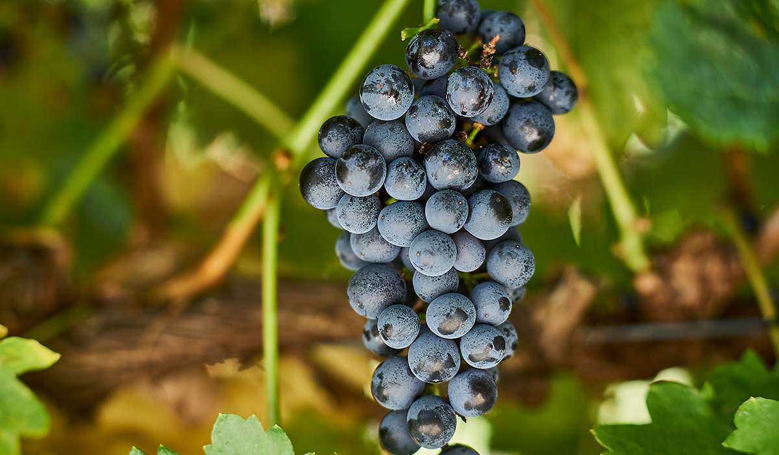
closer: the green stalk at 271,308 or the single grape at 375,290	single grape
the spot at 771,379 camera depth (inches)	7.2
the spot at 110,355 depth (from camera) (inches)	8.9
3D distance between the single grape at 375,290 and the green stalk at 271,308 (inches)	2.1
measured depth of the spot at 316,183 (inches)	5.4
